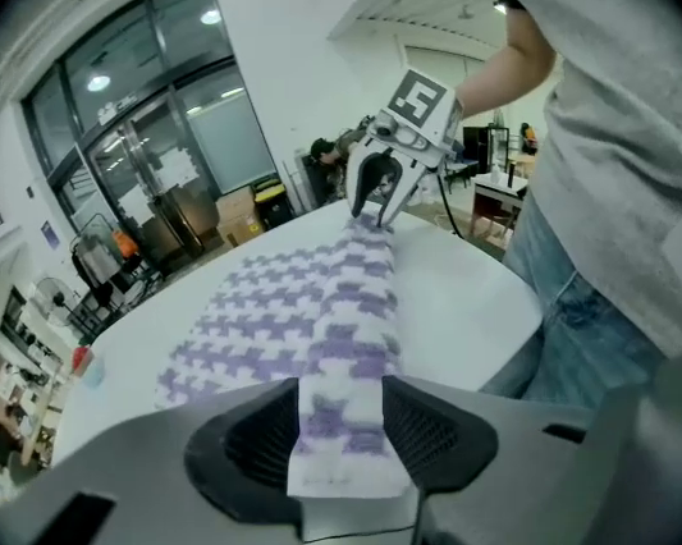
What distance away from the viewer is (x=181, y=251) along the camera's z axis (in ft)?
8.813

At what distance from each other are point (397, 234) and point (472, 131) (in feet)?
14.636

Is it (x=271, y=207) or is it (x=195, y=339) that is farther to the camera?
(x=271, y=207)

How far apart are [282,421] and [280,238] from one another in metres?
0.476

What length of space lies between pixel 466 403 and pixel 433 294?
185mm

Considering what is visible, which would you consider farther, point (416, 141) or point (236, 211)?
point (236, 211)

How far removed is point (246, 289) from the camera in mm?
345

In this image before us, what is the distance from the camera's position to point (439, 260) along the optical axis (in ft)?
0.919

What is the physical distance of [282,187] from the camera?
2509mm

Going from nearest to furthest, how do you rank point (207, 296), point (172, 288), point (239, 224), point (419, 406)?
point (419, 406) → point (207, 296) → point (172, 288) → point (239, 224)

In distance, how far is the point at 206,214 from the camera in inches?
104.78

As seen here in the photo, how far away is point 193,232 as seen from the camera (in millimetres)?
2677

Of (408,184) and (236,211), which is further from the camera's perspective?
(236,211)

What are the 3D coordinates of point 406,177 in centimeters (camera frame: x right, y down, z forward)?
(8.2, -12.2, 22.8)

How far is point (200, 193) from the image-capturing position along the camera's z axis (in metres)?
2.470

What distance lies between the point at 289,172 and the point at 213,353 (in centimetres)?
250.0

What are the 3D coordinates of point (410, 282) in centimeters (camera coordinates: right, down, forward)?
(9.7, 1.3, 26.2)

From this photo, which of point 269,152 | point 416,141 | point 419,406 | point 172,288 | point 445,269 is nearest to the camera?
point 419,406

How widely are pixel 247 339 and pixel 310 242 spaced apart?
0.837 ft

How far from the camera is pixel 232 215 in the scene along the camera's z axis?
221.9 cm

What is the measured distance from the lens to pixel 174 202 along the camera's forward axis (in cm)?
231.9

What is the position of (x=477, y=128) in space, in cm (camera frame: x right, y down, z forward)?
(261.4, -282.5, 280.8)

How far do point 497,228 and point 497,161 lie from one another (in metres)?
3.202
